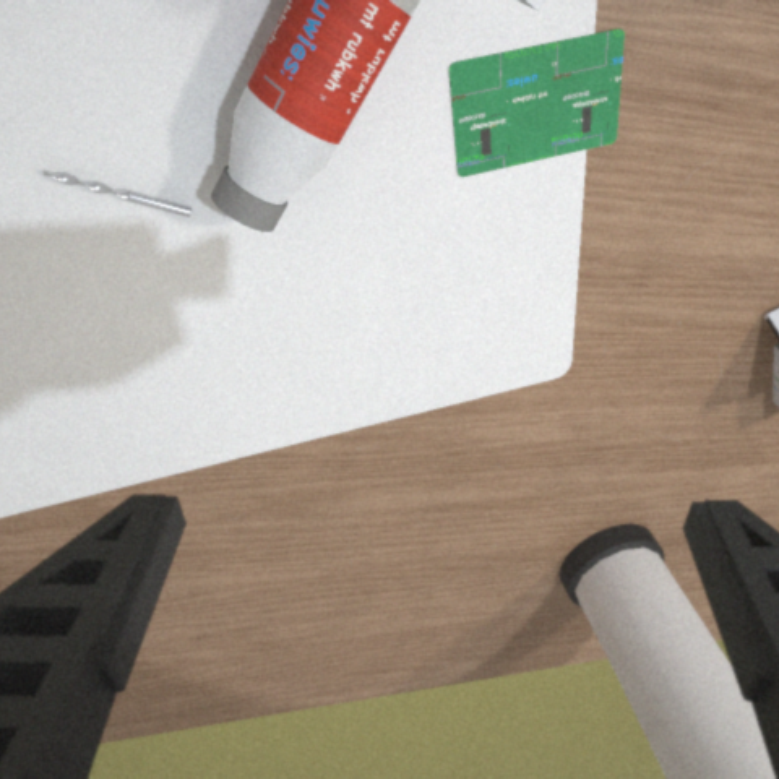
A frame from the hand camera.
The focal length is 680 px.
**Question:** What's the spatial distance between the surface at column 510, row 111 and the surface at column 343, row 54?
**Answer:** About 0.102 meters.

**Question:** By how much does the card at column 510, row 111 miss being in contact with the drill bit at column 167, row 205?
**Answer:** About 0.127 meters.

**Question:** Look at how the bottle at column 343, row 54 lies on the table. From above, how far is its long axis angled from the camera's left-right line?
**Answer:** About 57 deg.

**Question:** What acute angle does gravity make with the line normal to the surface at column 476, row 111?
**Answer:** About 0 deg.

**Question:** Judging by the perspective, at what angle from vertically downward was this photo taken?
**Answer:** About 40 deg.

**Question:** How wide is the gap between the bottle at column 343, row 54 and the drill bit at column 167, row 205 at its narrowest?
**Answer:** About 0.018 meters.

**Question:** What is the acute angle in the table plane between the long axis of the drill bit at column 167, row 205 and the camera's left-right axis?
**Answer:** About 22 deg.

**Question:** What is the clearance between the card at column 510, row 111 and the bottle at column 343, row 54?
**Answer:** About 0.037 meters.

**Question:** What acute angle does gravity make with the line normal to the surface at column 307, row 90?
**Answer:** About 14 deg.

